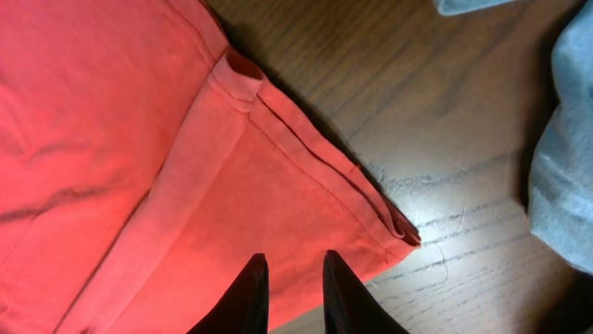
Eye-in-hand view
Input: Were the coral-red soft cloth T-shirt at [173, 174] exchanged with an item placed at the very middle of the picture, in which direction, right or left, would the item be carried?
Output: Left
Input: Which way should the camera turn, left or right, for the light-blue cloth garment at [561, 177] to leave the frame before whatever is at the centre of the current view does?
Output: Left
Input: With pixel columns counted from the left edge, is the light-blue cloth garment at [561, 177]'s column minus the centre column negative or positive?
Output: Positive
